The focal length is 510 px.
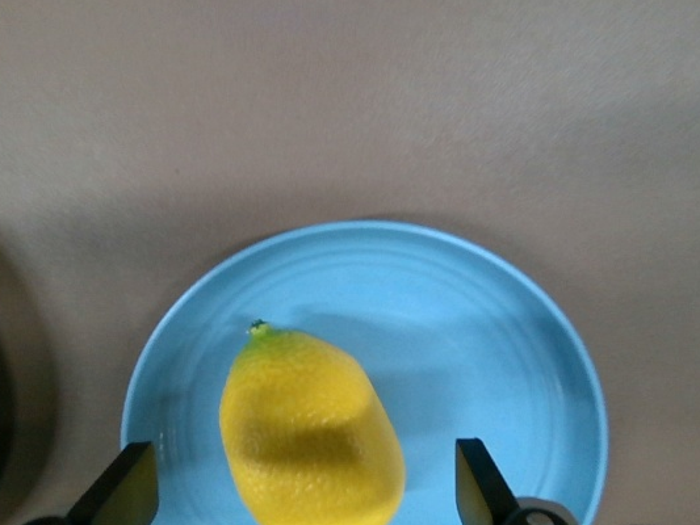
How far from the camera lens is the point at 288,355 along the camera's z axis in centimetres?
18.3

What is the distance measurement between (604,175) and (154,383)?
203mm

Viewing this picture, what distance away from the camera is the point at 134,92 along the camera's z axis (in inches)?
8.04

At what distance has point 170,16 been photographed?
19.9cm

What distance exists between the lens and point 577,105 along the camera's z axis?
0.20m

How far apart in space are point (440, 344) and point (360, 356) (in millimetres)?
34

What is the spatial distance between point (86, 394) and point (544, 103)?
23.4 cm

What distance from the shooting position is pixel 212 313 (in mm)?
205

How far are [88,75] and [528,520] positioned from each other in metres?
0.22

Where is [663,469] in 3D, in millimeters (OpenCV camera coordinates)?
(144, 95, 233)

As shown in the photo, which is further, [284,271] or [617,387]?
[617,387]

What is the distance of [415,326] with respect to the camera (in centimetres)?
21.2

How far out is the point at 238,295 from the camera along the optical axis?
20.5 cm

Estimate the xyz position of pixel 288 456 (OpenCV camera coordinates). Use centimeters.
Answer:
(-2.0, 6.3, 16.6)

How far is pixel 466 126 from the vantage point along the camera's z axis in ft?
0.68

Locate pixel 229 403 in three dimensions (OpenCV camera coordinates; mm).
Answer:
(-44, 51, 182)

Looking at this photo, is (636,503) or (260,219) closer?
(260,219)

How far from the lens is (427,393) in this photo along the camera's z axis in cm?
21.7

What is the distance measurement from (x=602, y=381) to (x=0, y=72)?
28.7 cm

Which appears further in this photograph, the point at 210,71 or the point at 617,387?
the point at 617,387

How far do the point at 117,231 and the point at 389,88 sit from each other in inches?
5.06
